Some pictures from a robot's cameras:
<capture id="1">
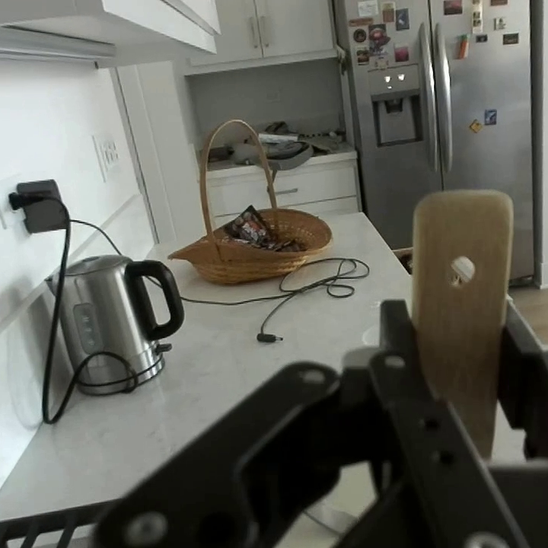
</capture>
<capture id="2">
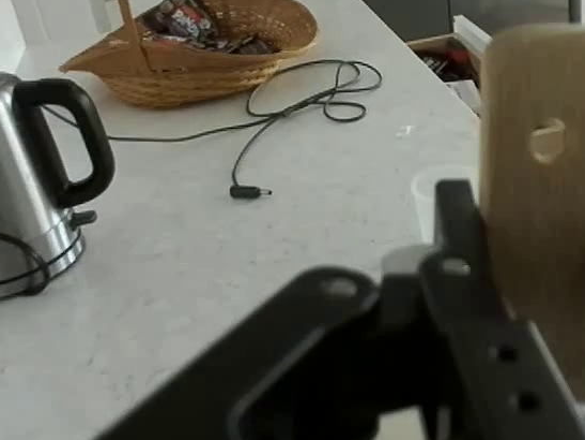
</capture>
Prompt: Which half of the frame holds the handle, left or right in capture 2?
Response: left

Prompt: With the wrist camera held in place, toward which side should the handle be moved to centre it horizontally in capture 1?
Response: right

